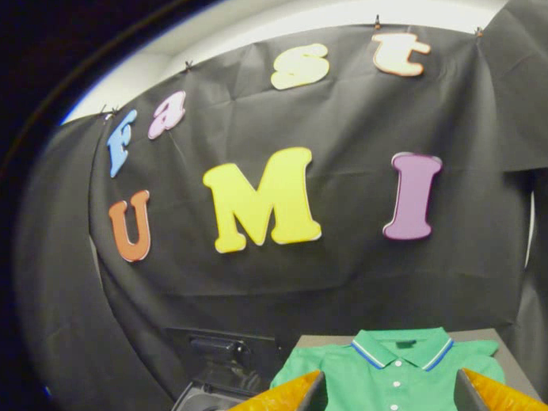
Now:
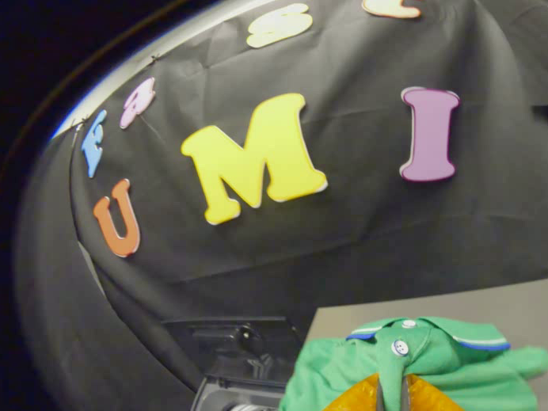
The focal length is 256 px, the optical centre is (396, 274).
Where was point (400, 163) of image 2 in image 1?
[384, 222]
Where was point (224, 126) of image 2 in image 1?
[242, 166]
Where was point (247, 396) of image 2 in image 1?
[227, 402]
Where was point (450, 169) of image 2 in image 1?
[427, 229]
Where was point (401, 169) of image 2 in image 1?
[384, 227]
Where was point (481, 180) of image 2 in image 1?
[453, 241]
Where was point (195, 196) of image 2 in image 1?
[208, 225]
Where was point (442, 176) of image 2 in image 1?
[419, 236]
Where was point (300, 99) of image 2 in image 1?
[308, 154]
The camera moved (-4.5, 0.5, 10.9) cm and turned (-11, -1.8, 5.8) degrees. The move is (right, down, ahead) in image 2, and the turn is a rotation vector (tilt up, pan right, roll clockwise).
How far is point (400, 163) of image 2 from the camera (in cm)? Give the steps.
Same point in image 1: (384, 222)
Lens distortion: too large to triangulate
Estimated depth: about 54.6 cm
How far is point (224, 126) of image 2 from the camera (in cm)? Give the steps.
Same point in image 1: (242, 166)
Lens distortion: too large to triangulate
Estimated depth: about 41.1 cm
